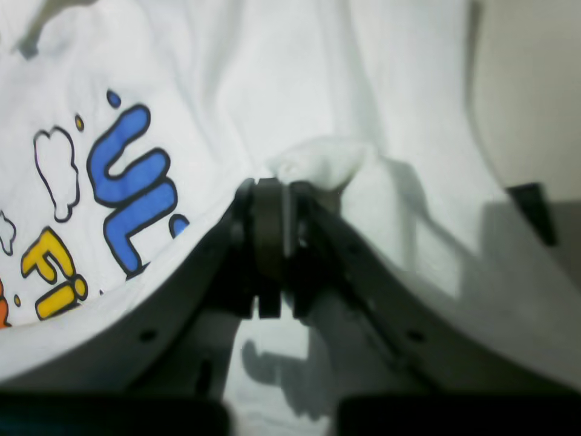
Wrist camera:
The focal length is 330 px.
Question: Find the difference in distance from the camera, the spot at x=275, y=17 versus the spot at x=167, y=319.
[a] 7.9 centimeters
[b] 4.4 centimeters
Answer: [a]

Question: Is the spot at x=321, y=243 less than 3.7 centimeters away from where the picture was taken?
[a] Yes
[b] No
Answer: [b]

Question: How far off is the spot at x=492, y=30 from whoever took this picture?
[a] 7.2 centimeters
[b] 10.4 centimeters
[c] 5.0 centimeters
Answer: [b]

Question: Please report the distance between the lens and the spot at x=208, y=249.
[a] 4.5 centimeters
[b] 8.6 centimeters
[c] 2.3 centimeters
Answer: [b]

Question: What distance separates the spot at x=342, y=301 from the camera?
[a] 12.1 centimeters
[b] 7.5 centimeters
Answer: [b]

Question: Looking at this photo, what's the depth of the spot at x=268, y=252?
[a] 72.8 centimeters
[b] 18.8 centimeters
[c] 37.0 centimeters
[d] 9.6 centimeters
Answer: [d]

